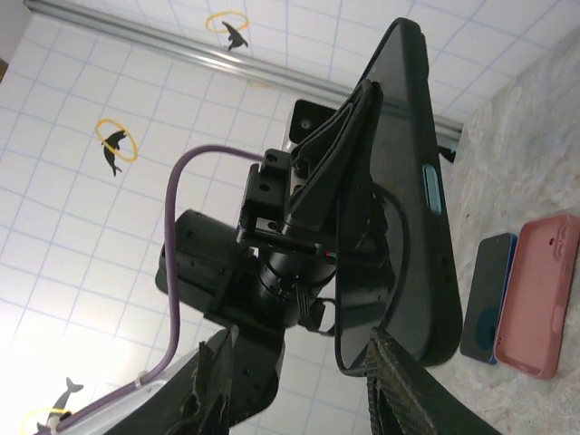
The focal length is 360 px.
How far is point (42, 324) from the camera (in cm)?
68.4
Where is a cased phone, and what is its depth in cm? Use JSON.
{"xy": [403, 190], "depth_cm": 12.3}
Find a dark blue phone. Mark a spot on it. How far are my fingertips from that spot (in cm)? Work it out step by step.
Where the fingertips would meet: pixel (301, 347), depth ≈ 9.5 cm
Dark blue phone: pixel (489, 294), depth ≈ 40.2 cm
Ahead = object depth - fingertip depth = 40.2 - 9.5 = 30.7 cm
Right of the fingertips ≈ 22.2 cm
Down from the fingertips ≈ 5.3 cm
Total distance = √(ahead² + right² + down²) = √(30.7² + 22.2² + 5.3²) = 38.3 cm
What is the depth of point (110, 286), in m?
0.70
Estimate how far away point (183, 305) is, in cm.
68.6
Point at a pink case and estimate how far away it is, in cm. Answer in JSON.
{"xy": [540, 294], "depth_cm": 33.1}
